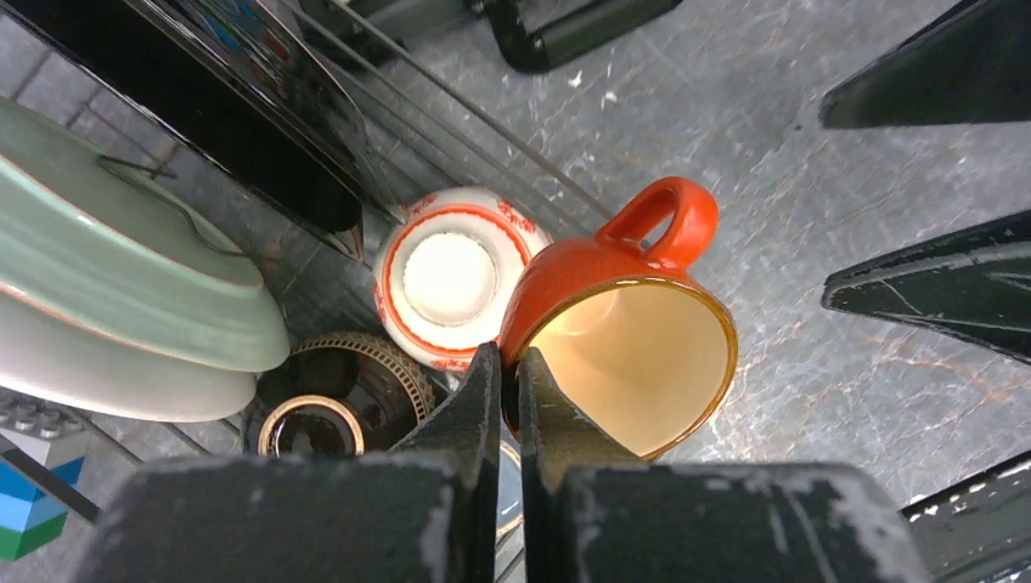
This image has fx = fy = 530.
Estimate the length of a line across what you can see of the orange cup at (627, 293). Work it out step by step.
Physical size: about 5.9 cm
Edge pixels: (555, 244), (735, 365)
Size in pixels = sqrt((735 - 555)^2 + (365 - 244)^2) = 217 px
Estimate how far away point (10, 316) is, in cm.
15.9
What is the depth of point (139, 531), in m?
0.031
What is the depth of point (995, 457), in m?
0.346
